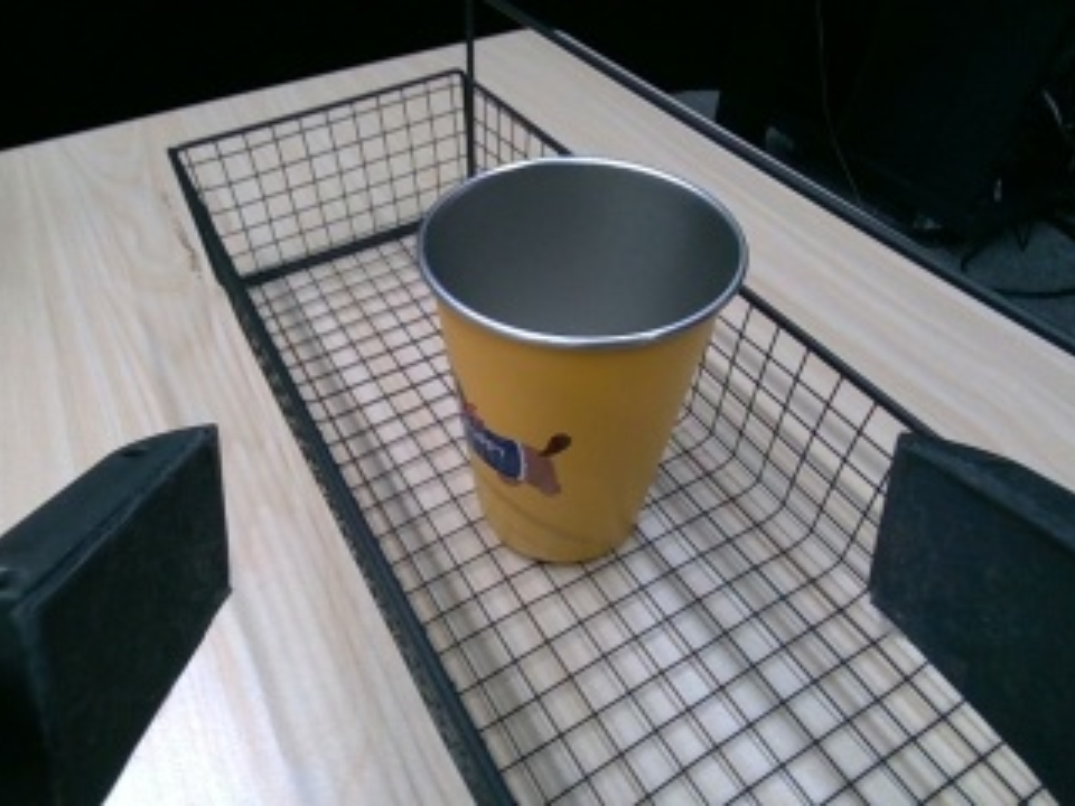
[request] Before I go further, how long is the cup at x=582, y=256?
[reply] 4 in
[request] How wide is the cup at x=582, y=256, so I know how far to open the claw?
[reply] 3 in
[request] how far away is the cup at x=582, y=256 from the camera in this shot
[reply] 9 in
